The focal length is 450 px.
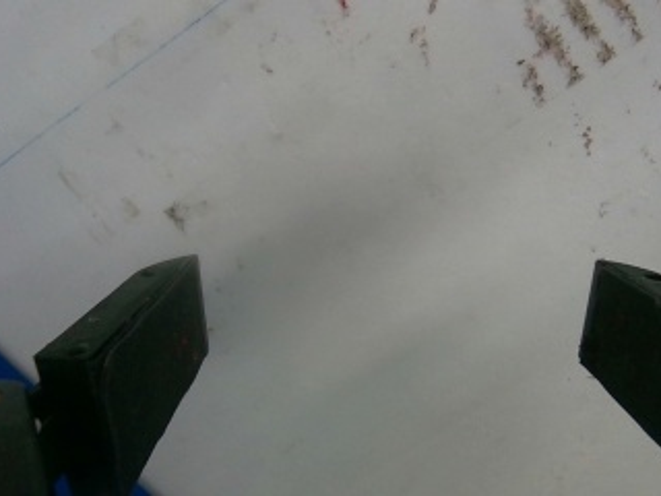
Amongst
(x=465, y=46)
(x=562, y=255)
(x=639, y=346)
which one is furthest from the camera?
(x=562, y=255)

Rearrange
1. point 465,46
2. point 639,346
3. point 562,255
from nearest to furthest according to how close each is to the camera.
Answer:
point 639,346, point 465,46, point 562,255

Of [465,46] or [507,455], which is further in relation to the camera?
[507,455]

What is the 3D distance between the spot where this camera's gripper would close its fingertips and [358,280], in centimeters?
4.2

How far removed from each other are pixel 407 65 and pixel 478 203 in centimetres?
5.1

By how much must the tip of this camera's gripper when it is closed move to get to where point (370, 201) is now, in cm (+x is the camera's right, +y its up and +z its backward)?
(-0.1, 2.3, -3.5)

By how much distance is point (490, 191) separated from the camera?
150 millimetres

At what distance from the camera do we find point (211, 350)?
15.8 cm

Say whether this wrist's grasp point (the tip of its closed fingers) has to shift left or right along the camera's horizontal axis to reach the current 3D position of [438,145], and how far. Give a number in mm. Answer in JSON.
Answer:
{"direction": "right", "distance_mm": 21}

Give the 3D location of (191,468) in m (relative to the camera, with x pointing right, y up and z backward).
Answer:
(-0.052, -0.083, -0.170)

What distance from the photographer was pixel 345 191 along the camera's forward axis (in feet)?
0.48

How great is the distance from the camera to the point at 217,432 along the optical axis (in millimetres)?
167

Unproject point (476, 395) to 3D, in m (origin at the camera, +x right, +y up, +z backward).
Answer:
(0.056, -0.057, -0.170)

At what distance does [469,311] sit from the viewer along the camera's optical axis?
16.1 centimetres

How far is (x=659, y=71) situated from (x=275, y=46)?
125 mm

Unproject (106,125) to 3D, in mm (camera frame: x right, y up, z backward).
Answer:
(-67, 37, -136)

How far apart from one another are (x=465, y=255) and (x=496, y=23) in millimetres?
74

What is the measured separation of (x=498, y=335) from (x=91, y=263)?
143mm

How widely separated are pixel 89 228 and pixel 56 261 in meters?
0.02

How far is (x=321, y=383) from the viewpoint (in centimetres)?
16.4

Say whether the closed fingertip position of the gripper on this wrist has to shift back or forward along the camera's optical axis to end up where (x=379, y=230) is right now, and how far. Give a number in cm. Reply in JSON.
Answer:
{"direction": "forward", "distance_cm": 3.8}

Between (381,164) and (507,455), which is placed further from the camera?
(507,455)

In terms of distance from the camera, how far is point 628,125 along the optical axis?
0.15 metres

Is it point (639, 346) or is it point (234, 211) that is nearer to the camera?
point (639, 346)

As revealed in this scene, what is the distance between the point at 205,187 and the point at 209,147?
1.2 centimetres

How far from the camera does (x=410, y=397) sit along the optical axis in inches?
6.61

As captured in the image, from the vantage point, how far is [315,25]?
0.428 feet
